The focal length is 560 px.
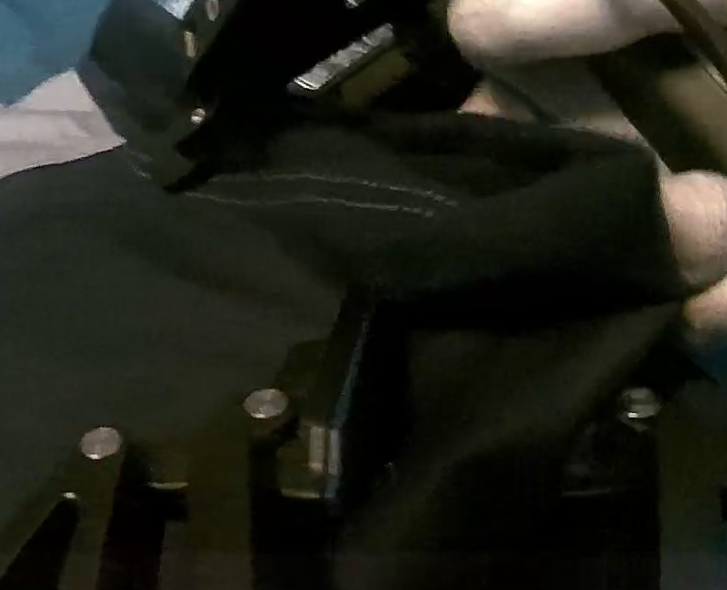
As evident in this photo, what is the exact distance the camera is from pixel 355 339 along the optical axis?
0.098 metres

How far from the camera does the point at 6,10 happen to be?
0.361m

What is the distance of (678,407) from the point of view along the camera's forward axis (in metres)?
0.078

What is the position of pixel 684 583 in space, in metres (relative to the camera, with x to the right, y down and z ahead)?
(0.033, 0.035, 0.050)

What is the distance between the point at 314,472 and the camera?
7.9 centimetres

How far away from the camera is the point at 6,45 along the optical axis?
0.324 metres

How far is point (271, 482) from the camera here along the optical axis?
0.079m

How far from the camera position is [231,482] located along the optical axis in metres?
0.075

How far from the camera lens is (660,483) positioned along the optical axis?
65 mm

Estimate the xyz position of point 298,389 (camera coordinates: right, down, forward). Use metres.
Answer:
(-0.011, 0.016, 0.094)

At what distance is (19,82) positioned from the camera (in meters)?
0.291

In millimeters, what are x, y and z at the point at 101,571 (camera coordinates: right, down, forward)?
(-35, 38, 61)
